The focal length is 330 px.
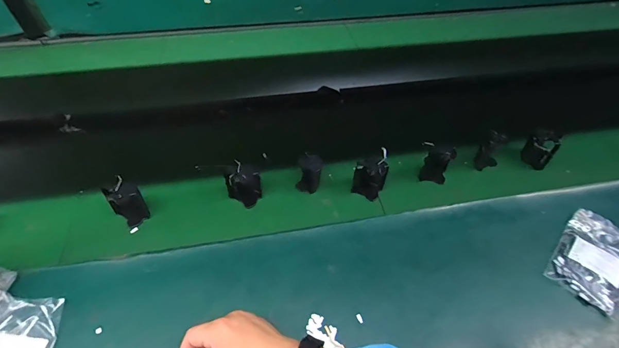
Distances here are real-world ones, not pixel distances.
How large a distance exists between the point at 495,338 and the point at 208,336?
1.233 ft

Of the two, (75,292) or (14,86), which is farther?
(14,86)

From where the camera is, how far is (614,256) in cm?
48.4

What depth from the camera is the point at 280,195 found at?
56.9 centimetres

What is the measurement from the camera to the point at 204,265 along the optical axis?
47.5 cm

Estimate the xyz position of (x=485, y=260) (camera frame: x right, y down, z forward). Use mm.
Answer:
(259, 128, 493)

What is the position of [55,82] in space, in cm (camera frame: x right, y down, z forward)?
(-78.6, -28.3, 103.5)

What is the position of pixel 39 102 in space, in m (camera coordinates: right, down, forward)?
(-0.862, -0.229, 1.067)

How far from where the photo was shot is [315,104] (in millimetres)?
729

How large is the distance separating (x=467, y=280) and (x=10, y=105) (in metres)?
1.365

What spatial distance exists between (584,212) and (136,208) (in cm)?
70.4

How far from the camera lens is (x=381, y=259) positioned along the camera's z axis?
19.78 inches

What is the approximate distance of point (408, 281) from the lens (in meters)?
0.491

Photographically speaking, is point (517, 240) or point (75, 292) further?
point (517, 240)

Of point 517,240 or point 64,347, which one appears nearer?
point 64,347

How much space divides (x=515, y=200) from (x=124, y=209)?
24.61 inches

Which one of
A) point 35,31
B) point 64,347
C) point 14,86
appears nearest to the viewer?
point 64,347

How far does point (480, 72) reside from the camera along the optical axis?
2.770ft

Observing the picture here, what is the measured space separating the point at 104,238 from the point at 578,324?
683 millimetres

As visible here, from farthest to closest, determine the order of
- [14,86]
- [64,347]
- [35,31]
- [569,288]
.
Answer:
1. [14,86]
2. [35,31]
3. [569,288]
4. [64,347]

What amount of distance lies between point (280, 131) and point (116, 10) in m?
0.710

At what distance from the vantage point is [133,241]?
1.653 feet

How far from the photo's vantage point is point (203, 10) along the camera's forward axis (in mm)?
1016
